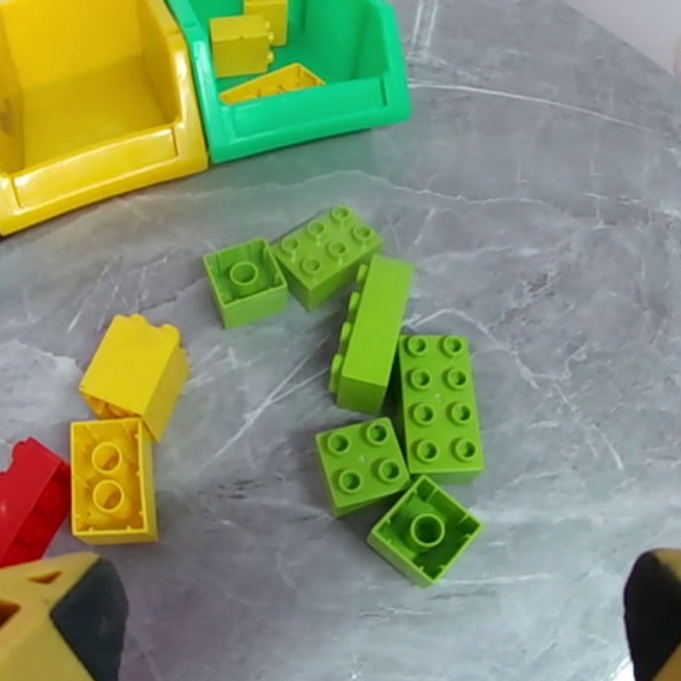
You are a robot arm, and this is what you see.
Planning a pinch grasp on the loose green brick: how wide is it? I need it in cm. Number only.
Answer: 3.2
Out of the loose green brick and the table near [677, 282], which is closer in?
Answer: loose green brick
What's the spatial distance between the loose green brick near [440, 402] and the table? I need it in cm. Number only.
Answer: 18.3
